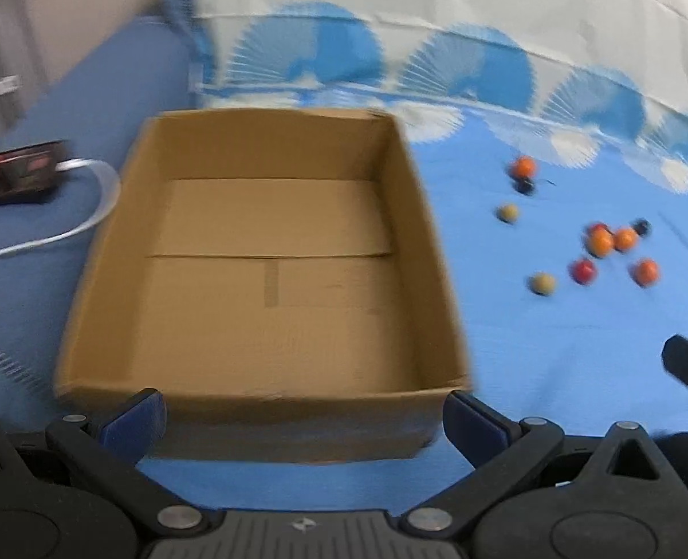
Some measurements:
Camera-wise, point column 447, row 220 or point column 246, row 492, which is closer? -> point column 246, row 492
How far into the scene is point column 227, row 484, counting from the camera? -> 0.336 m
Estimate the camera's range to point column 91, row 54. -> 0.502 m
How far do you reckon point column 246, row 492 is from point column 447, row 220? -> 0.412 m
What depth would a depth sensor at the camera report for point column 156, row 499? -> 0.060 m
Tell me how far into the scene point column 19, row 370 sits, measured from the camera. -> 0.238 m
